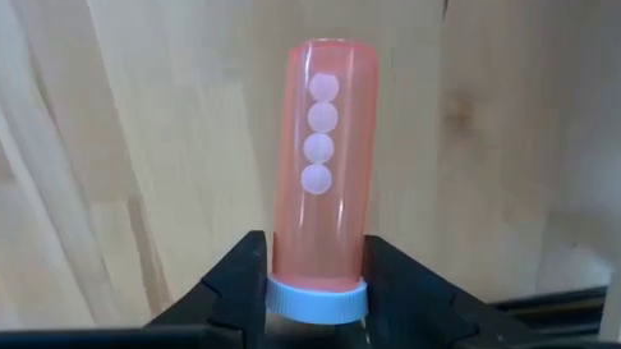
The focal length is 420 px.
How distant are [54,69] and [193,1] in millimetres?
110

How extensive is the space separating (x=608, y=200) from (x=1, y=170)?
1.590 feet

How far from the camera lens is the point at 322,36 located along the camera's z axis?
28.3 centimetres

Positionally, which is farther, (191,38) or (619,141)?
(619,141)

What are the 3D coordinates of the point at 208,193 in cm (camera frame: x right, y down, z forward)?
(-8.1, 1.5, 32.3)

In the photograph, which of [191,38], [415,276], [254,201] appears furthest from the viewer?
[254,201]

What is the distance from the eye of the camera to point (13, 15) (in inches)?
10.16

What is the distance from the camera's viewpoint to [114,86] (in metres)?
0.282

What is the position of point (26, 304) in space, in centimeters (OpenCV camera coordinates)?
(-25.7, 11.8, 35.0)

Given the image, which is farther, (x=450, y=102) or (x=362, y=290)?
(x=450, y=102)

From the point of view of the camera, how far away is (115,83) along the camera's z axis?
0.282 m

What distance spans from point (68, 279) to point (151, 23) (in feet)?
0.761

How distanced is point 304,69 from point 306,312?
54 mm

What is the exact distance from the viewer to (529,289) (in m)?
0.387

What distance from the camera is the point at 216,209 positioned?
328 mm

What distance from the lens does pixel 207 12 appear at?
269 mm

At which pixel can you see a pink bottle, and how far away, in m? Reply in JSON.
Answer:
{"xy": [325, 175], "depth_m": 0.094}

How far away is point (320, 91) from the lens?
94 mm
